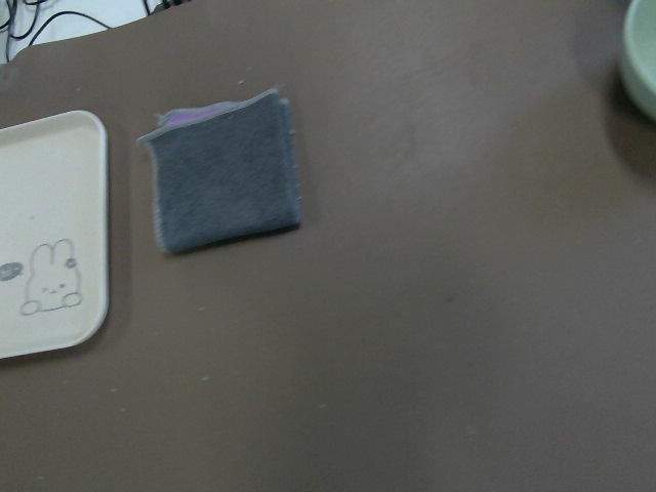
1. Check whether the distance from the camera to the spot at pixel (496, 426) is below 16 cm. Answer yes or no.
no
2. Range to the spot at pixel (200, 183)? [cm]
40.5
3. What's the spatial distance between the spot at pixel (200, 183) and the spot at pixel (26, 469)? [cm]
27.2
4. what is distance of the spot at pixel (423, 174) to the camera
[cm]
39.0
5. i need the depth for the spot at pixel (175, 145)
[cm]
42.0
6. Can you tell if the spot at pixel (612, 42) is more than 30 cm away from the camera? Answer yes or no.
yes
